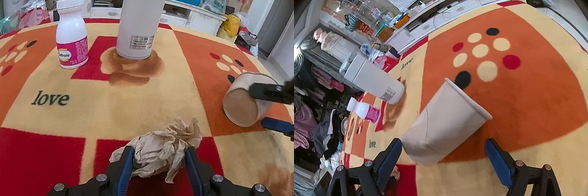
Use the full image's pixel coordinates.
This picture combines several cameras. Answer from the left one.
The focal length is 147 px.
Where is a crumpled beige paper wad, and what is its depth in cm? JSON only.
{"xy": [161, 151], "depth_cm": 11.2}
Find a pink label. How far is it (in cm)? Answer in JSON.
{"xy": [73, 52], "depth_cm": 16.7}
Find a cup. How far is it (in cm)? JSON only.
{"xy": [239, 107], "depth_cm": 16.3}
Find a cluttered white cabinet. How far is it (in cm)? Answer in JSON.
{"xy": [185, 10], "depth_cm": 135.1}
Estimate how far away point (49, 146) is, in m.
0.111
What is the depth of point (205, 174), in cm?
8.1
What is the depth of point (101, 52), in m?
0.222
